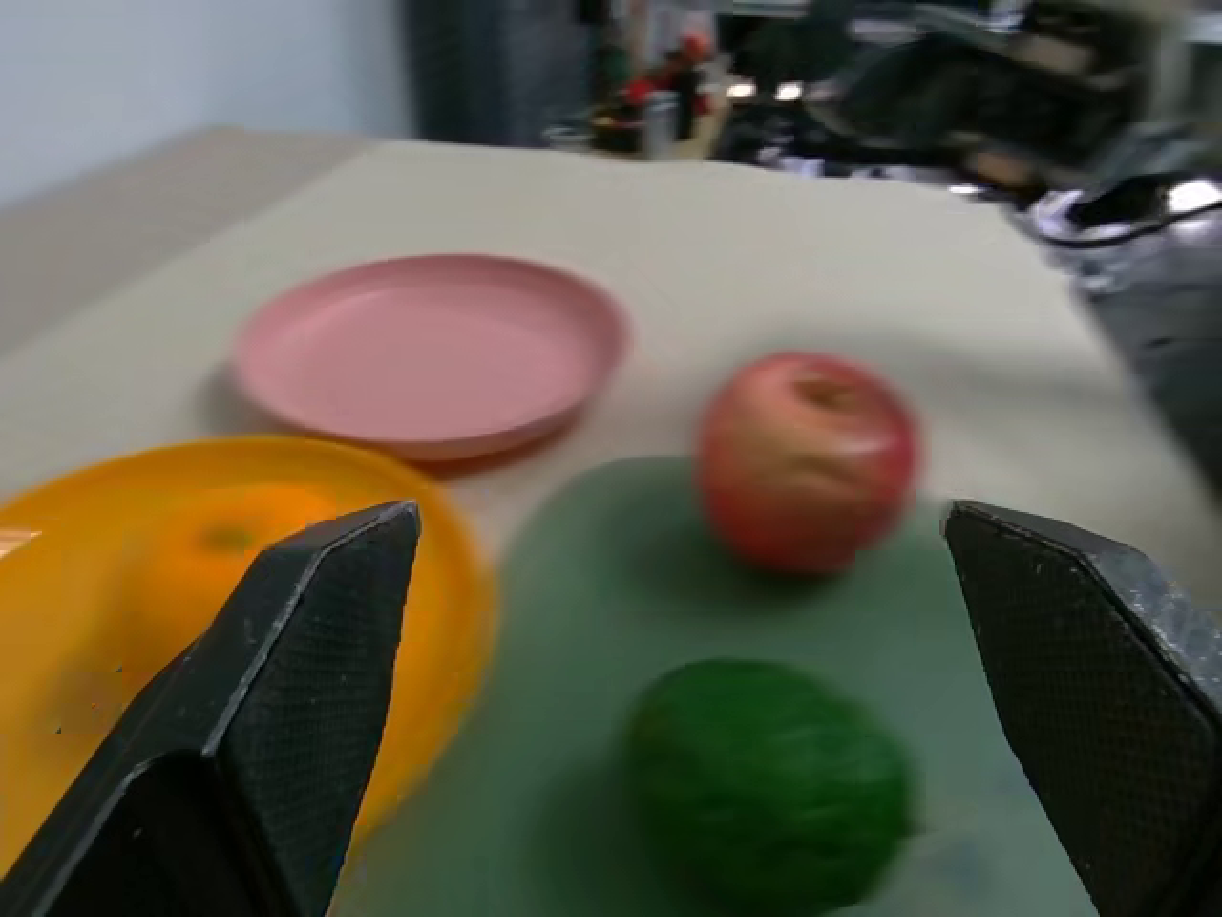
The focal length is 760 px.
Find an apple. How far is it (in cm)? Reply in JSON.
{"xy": [808, 459], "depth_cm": 23.5}
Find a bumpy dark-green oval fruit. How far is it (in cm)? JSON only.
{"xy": [770, 788], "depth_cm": 15.8}
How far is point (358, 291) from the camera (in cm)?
43.5
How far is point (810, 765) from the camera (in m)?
0.16
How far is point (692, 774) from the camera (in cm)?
16.4
